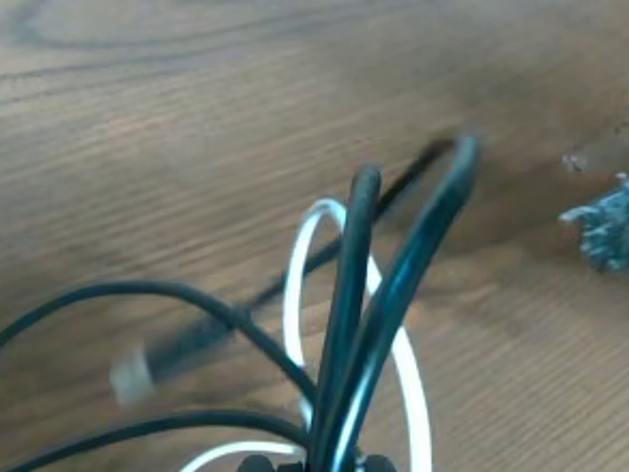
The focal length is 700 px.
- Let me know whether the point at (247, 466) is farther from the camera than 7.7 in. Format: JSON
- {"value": false}
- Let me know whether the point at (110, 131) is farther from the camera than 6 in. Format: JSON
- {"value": true}
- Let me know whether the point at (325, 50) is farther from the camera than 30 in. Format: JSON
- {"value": false}
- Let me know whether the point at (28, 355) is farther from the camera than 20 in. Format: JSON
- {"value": false}
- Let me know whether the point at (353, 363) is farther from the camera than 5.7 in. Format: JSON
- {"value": false}
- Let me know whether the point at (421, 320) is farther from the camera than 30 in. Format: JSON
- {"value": false}
